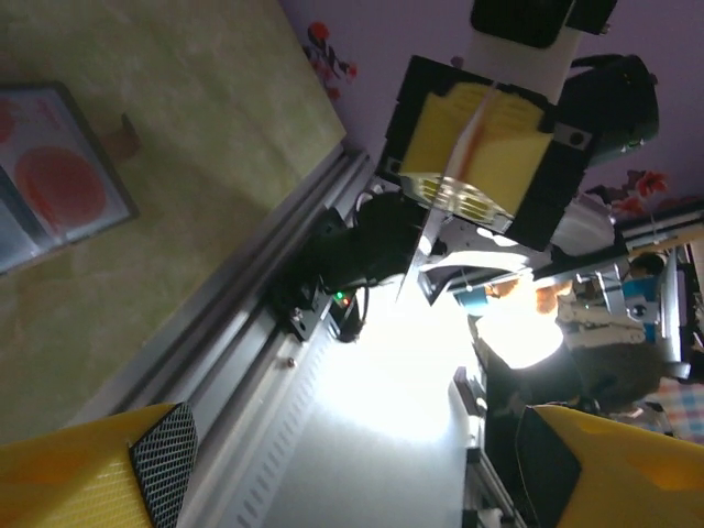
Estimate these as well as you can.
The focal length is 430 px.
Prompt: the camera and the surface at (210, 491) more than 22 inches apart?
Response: No.

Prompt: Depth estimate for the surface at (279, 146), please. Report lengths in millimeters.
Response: That's 521 millimeters.

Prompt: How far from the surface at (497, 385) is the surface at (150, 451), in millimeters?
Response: I get 1049 millimeters.

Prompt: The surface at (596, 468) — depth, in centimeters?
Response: The surface at (596, 468) sits about 7.0 centimeters away.

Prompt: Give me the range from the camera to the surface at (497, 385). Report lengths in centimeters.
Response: It's 102.2 centimeters away.

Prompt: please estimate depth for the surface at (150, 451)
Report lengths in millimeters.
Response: Roughly 80 millimeters from the viewpoint.

